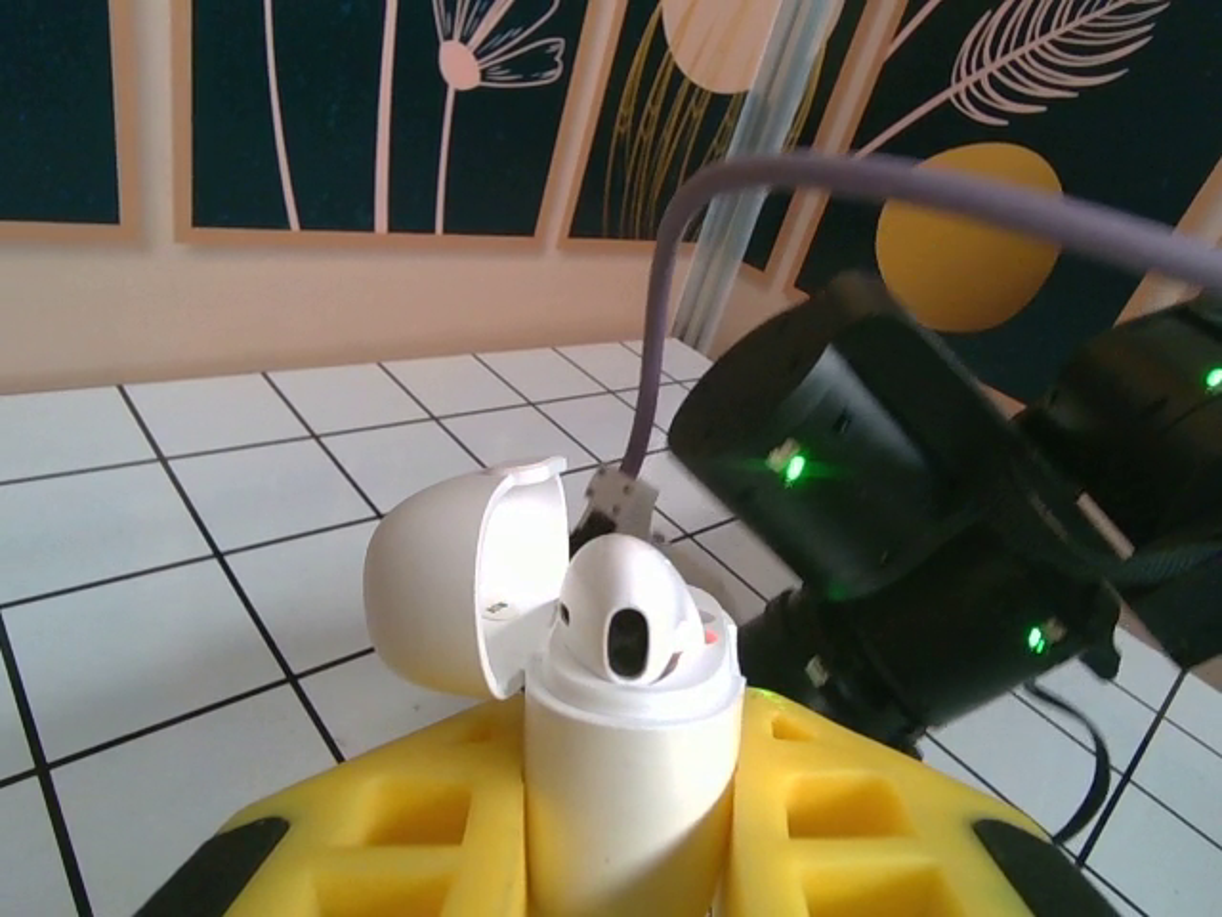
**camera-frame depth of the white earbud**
0.067 m.

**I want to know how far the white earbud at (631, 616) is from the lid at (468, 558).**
0.015 m.

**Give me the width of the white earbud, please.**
0.012 m.

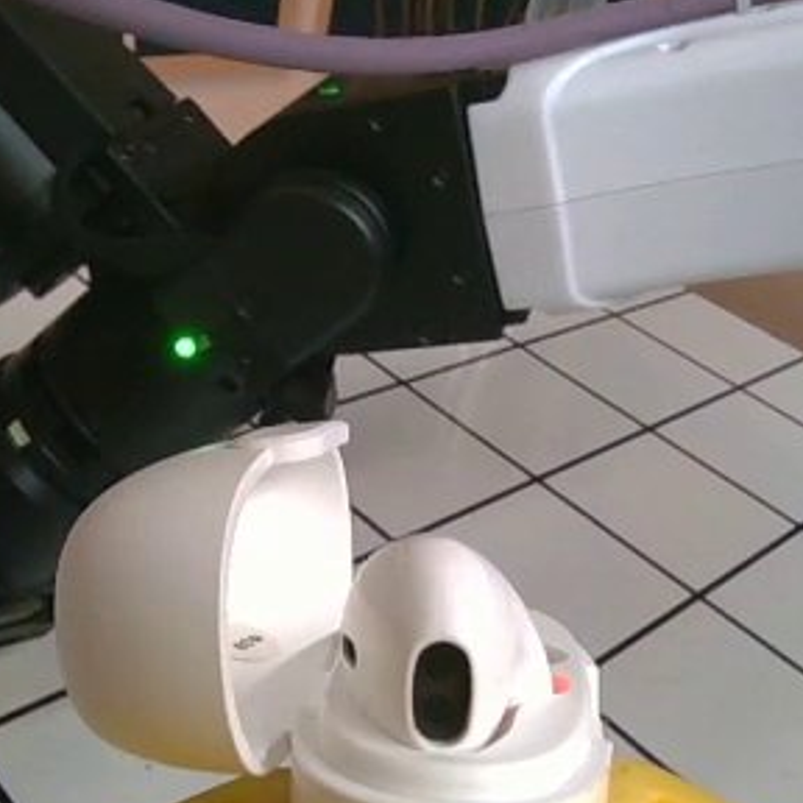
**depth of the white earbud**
0.068 m.

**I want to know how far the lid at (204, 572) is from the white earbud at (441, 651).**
0.015 m.

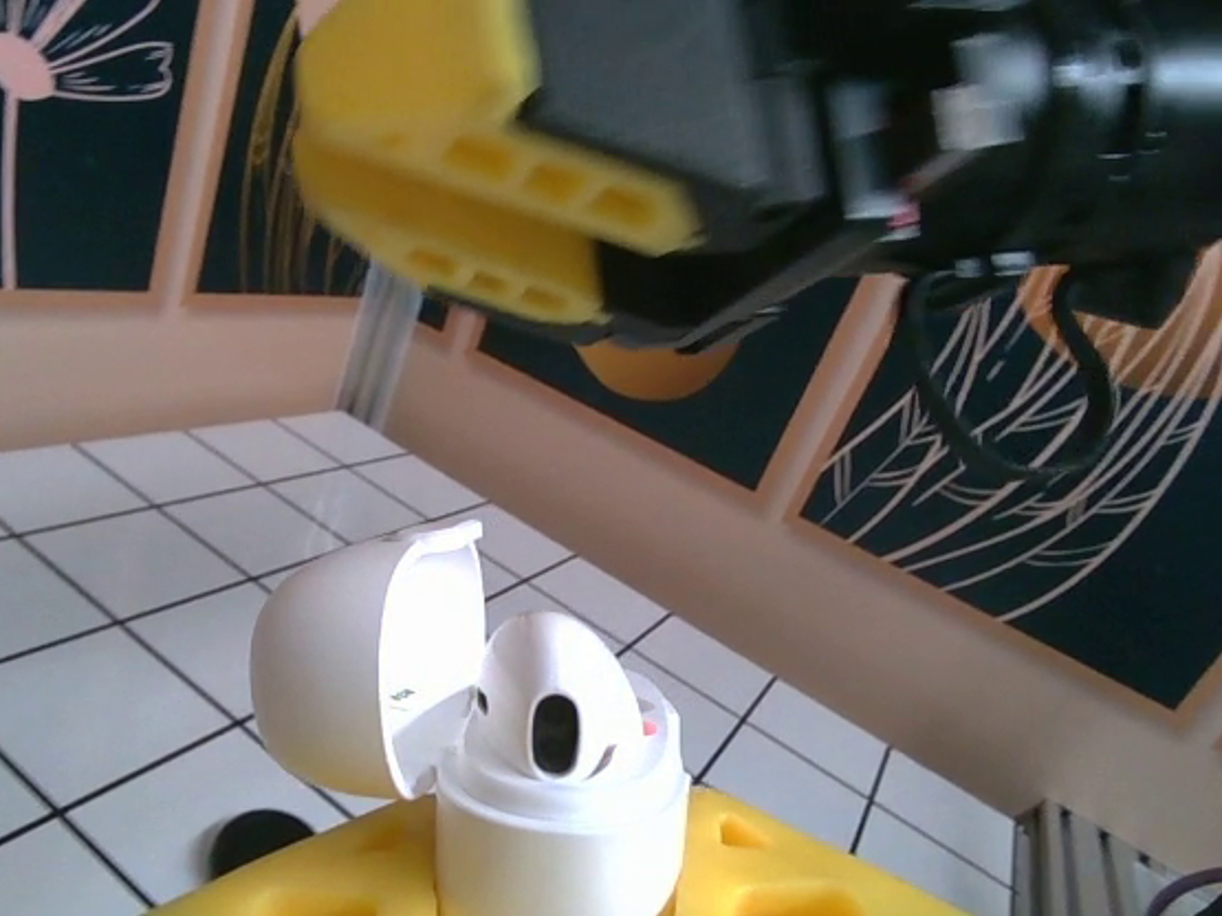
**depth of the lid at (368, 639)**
0.066 m.

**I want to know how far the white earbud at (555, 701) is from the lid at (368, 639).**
0.015 m.

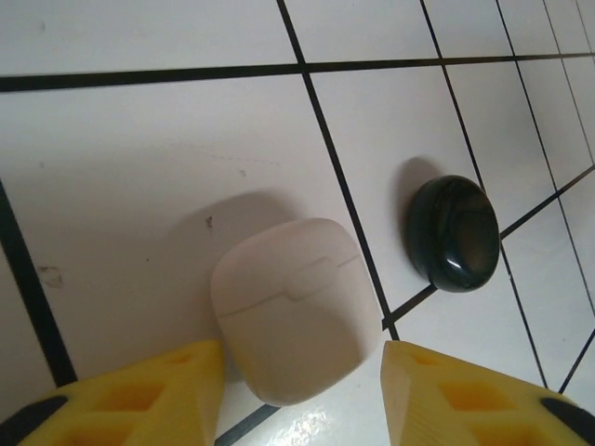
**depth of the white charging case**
0.090 m.

